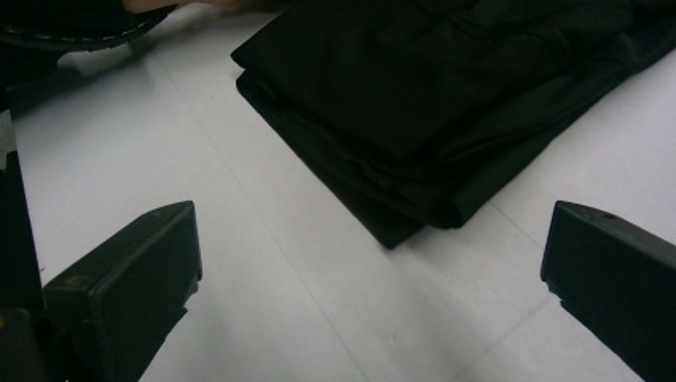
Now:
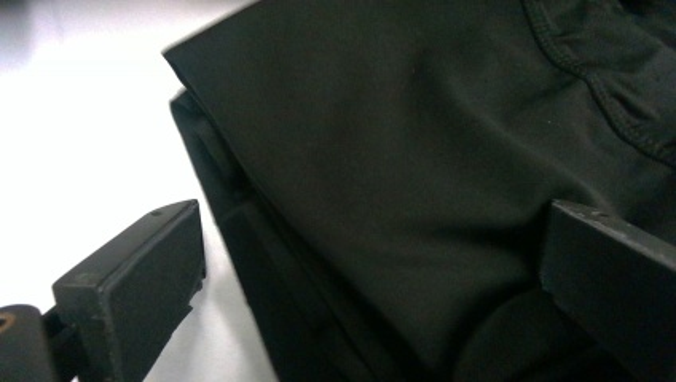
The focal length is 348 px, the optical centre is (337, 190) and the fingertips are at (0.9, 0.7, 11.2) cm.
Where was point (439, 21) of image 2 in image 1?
[367, 9]
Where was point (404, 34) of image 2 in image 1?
[350, 18]
